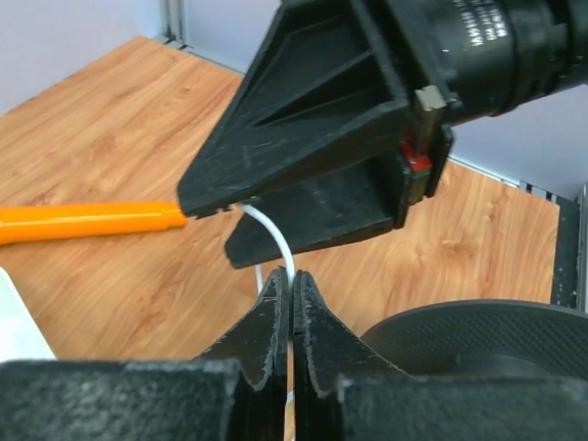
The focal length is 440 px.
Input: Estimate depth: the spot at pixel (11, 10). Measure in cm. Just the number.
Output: 52.6
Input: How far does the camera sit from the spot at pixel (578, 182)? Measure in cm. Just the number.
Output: 66.1
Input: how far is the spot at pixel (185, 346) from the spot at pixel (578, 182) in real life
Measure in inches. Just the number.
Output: 24.2
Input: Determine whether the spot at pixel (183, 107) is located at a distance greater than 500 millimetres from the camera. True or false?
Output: True
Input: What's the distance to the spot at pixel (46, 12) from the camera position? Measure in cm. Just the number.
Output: 56.8
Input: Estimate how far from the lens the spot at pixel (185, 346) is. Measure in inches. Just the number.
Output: 15.8
